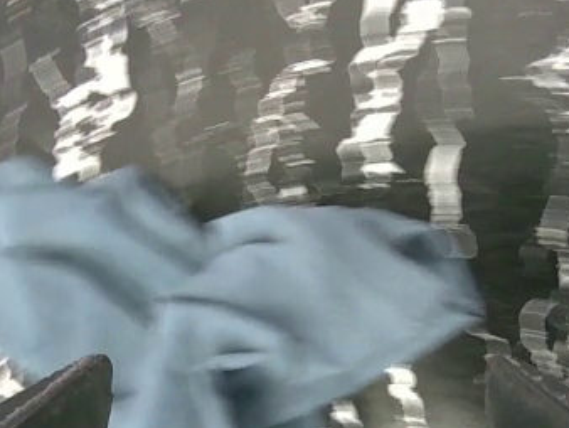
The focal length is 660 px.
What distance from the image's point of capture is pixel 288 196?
0.42 meters

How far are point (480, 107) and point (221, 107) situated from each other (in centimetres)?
16.7

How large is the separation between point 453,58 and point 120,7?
243 mm

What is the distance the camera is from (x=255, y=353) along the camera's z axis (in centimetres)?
33.3

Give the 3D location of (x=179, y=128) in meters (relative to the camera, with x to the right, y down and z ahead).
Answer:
(-0.071, -0.056, 0.455)

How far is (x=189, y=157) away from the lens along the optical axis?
44.9 cm

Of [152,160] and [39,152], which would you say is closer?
[152,160]

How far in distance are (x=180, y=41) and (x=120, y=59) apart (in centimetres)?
4.9

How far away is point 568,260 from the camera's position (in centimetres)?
35.1

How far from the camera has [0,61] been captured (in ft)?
1.72

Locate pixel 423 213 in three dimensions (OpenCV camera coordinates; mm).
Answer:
(81, 0, 385)

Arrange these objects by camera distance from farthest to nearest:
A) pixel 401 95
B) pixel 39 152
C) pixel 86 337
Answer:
pixel 39 152
pixel 86 337
pixel 401 95

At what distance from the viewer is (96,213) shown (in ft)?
1.40

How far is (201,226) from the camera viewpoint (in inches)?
16.66

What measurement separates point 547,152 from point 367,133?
104 millimetres

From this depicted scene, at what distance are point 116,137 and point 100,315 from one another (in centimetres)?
12.9

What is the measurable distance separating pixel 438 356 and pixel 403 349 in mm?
25

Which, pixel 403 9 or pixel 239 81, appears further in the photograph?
pixel 239 81

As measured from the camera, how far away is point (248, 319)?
33.5 cm

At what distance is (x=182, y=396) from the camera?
0.32 m

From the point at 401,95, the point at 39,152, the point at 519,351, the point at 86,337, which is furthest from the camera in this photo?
the point at 39,152

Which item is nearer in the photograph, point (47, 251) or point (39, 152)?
point (47, 251)

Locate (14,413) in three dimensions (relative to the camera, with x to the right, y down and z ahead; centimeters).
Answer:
(-4.4, 3.2, 10.5)
